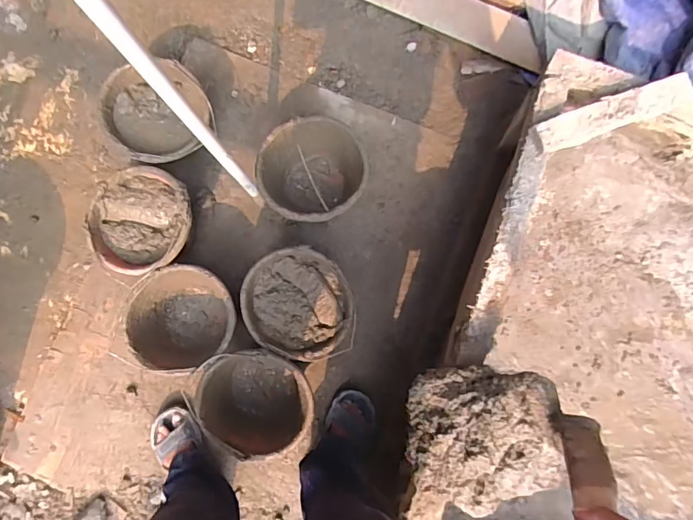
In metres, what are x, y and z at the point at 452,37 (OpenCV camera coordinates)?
(0.272, -0.581, 1.247)

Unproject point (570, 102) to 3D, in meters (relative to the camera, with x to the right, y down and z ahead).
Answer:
(0.421, -0.298, 0.925)

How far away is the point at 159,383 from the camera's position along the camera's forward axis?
114.6 centimetres

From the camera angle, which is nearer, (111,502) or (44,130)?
(111,502)

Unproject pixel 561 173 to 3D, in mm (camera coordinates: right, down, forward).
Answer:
(487, -198, 1110)

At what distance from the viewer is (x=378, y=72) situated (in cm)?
127.6

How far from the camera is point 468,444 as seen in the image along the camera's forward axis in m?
0.703

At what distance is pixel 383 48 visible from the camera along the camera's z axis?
1272 millimetres

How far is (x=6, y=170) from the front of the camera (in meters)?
1.208

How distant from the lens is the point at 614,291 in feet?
3.856

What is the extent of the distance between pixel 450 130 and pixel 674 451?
0.928 meters

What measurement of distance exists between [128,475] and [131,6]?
4.078ft

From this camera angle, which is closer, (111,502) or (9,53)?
(111,502)

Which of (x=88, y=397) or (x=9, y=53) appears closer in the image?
(x=88, y=397)

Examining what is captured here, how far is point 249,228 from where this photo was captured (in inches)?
46.33

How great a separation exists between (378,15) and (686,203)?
86.8cm

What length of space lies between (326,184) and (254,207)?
19.8cm

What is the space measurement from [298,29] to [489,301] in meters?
0.892

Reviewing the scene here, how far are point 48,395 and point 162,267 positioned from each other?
0.497m

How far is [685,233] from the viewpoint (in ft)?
3.802

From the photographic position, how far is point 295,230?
1200 millimetres
